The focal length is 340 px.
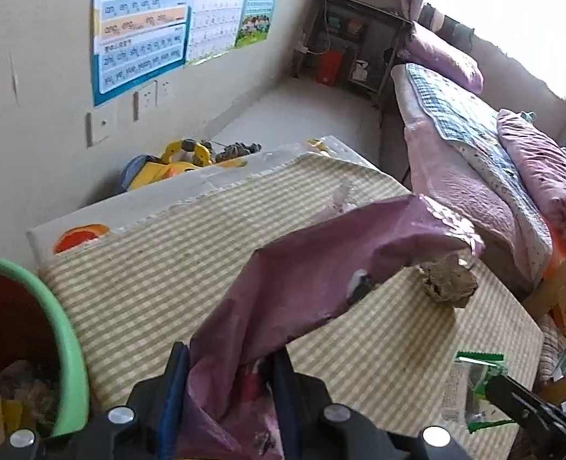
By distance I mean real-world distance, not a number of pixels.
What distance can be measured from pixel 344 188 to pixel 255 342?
38.0 centimetres

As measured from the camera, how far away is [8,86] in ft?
1.191

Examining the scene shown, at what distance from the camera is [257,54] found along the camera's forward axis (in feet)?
4.811

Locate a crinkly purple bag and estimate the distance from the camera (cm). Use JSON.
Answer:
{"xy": [319, 280], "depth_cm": 10.1}

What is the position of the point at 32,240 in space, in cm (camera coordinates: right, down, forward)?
(-26.5, 0.4, 28.4)

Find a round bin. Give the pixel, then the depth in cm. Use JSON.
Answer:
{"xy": [58, 318], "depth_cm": 20.9}

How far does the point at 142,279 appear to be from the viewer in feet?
0.953

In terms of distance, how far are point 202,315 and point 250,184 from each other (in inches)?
8.14

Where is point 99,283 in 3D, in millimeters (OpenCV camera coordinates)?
(-169, 47, 273)

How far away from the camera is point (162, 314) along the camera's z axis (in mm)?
273

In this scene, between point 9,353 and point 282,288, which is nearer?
point 282,288

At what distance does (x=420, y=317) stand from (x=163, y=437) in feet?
1.159

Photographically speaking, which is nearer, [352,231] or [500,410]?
[352,231]

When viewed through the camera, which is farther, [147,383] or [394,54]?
[394,54]

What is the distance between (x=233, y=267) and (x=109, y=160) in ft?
1.974

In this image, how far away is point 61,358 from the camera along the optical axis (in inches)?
7.50

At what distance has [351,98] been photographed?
89.82 inches

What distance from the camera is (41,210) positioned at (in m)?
0.560

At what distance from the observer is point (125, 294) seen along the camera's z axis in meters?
0.273
